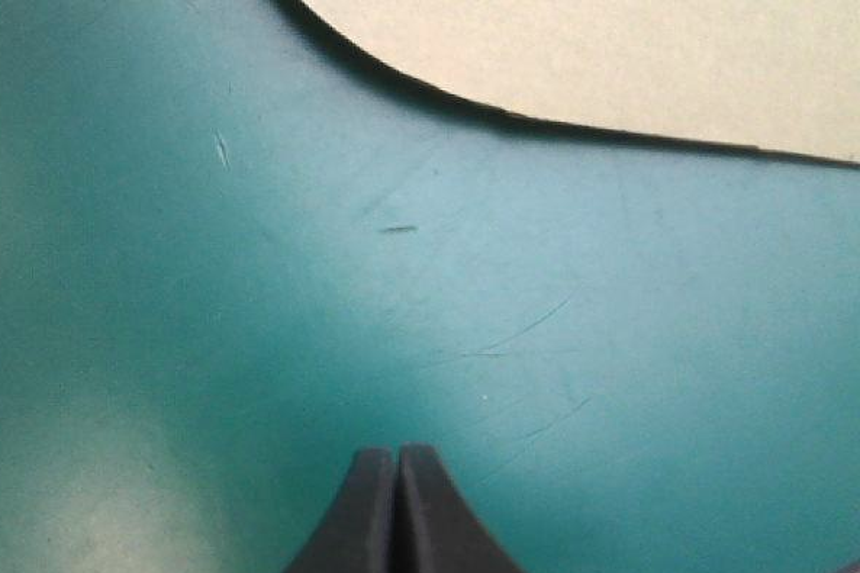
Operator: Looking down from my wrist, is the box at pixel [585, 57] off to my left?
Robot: nope
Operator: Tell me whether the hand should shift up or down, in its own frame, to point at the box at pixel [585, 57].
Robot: up
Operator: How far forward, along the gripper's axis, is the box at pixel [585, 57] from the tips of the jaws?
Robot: 10.2 cm
